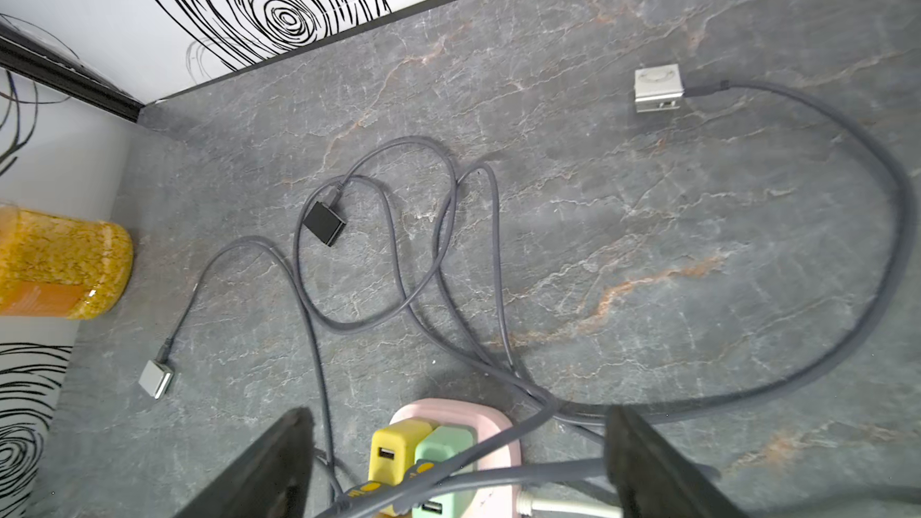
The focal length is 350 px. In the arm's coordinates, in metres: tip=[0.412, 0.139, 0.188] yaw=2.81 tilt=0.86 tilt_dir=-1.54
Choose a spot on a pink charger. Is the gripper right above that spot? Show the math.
Pink charger: pixel (500, 514)
Where the gripper would land: (557, 380)
Gap right in the picture ≈ -0.038 m
Gap up in the picture ≈ -0.074 m
Picture right, in the arm's axes = (cos(yaw), sin(yaw)) = (cos(2.81), sin(2.81)) = (-0.946, 0.326)
Picture up, in the arm's axes = (-sin(yaw), cos(yaw)) = (-0.326, -0.946)
Move = gap right × picture right + gap up × picture up = -0.038 × (-0.946, 0.326) + (-0.074) × (-0.326, -0.946) = (0.060, 0.058) m
New position = tip + move = (0.412, 0.139) + (0.060, 0.058) = (0.472, 0.197) m
Distance to move = √(0.060² + 0.058²) = 0.083 m
Lined up (within 0.02 m)? 0.083 ≥ 0.02, so no
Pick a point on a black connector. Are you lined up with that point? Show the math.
Black connector: pixel (323, 221)
Where the gripper would land: (557, 380)
Gap right in the picture ≈ -0.223 m
Gap up in the picture ≈ 0.136 m
Picture right, in the arm's axes = (cos(yaw), sin(yaw)) = (cos(2.81), sin(2.81)) = (-0.946, 0.326)
Picture up, in the arm's axes = (-sin(yaw), cos(yaw)) = (-0.326, -0.946)
Move = gap right × picture right + gap up × picture up = -0.223 × (-0.946, 0.326) + 0.136 × (-0.326, -0.946) = (0.167, -0.201) m
New position = tip + move = (0.412, 0.139) + (0.167, -0.201) = (0.579, -0.062) m
Distance to move = √(0.167² + (-0.201)²) = 0.261 m
Lined up (within 0.02 m)? 0.261 ≥ 0.02, so no
